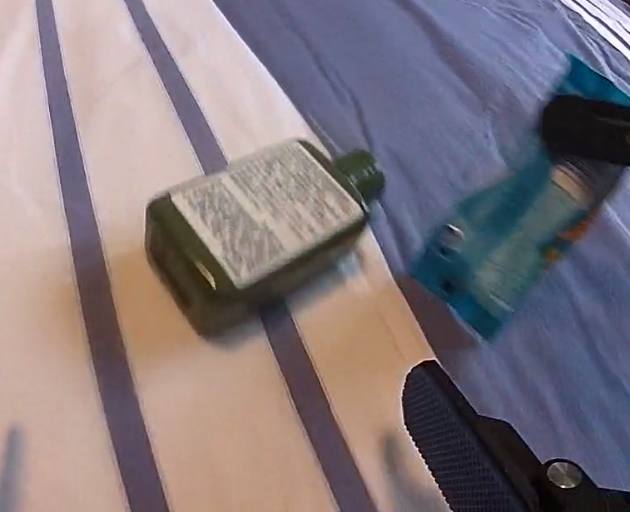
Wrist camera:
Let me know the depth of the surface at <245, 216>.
143 mm.
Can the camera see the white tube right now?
No.
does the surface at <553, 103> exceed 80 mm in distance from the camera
Yes.
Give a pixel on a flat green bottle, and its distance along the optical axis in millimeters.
<260, 234>, 141 mm
